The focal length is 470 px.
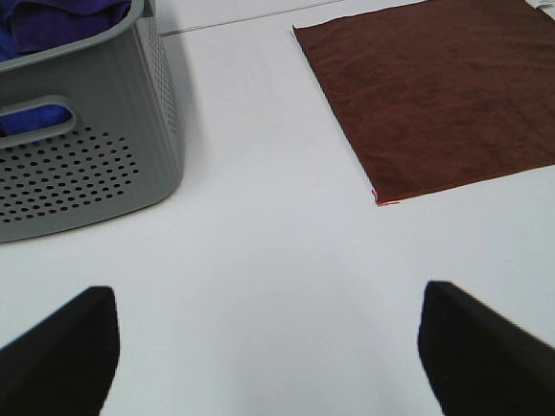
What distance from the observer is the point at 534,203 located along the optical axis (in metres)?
0.444

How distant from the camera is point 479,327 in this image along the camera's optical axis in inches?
3.72

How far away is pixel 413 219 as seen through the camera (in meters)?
0.441

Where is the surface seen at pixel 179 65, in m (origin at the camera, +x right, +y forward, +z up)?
(-0.130, 0.624, 0.190)

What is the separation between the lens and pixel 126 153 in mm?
404

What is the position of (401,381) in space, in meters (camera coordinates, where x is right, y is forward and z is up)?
(0.089, 0.352, -0.126)

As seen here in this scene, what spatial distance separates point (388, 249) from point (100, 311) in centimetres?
34.4

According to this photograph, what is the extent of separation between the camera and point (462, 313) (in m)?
0.100

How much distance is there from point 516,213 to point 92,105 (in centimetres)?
37.5

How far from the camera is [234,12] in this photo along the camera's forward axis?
2.297 ft

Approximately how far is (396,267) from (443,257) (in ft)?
0.137

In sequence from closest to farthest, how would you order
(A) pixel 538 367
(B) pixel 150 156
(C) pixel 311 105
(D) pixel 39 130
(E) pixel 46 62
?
(A) pixel 538 367
(E) pixel 46 62
(D) pixel 39 130
(B) pixel 150 156
(C) pixel 311 105

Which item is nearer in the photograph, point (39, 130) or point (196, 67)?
point (39, 130)

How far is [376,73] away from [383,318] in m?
0.324

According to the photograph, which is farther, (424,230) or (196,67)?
(196,67)

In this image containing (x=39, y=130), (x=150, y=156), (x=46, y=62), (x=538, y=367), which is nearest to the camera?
(x=538, y=367)

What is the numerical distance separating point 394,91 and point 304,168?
0.158 meters

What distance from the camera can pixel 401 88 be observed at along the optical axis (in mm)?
558

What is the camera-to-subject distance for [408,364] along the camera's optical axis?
35.9 centimetres

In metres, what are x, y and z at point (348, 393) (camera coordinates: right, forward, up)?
(0.051, 0.349, -0.133)

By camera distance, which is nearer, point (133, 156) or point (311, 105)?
point (133, 156)

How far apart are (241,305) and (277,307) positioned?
31mm

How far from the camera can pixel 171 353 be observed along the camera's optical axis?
0.376m
